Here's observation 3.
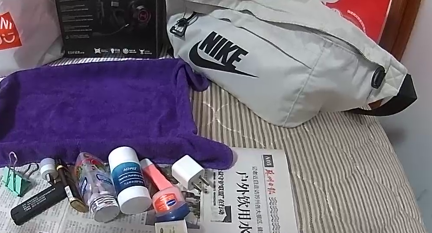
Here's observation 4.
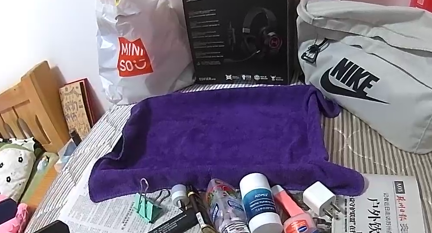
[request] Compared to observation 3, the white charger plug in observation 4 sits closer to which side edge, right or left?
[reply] right
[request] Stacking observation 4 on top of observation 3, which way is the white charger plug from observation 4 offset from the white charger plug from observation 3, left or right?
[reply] right
